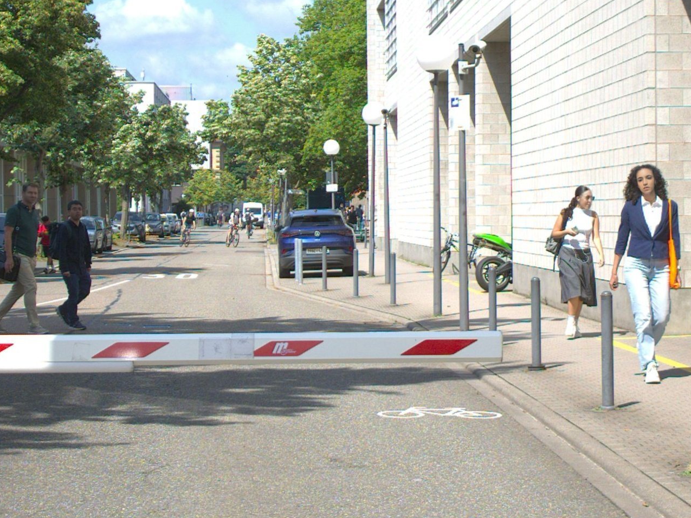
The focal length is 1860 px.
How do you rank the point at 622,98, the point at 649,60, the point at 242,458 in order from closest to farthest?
1. the point at 242,458
2. the point at 649,60
3. the point at 622,98

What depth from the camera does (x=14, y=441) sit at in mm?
11732

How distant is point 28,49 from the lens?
4393cm

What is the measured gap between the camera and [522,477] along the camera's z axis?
10495mm

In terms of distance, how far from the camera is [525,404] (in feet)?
47.8

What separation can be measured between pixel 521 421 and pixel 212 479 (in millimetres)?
3687

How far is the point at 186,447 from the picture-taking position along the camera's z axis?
11.6 m

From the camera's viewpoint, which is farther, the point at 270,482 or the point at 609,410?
the point at 609,410

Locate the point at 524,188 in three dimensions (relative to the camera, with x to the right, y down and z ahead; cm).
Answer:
(353, -138, 3684)

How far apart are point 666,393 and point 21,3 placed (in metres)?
32.6

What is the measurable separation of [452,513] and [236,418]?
4.16 m

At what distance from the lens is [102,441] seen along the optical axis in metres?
11.8

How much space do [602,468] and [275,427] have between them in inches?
103

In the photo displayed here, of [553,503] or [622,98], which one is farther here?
[622,98]

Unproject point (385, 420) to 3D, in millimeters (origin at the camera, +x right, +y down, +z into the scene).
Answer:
(283, 1141, 13202)

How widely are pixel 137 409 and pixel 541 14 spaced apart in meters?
18.1

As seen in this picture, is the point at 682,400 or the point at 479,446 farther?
the point at 682,400

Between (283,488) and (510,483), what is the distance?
4.39 feet

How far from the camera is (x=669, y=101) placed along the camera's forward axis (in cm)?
2061

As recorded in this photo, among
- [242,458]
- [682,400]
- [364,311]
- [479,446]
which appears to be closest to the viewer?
[242,458]

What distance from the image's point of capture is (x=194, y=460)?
35.9ft

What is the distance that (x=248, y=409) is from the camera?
13.8 meters

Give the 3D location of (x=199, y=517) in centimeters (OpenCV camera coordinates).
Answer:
(-70, 124, 893)
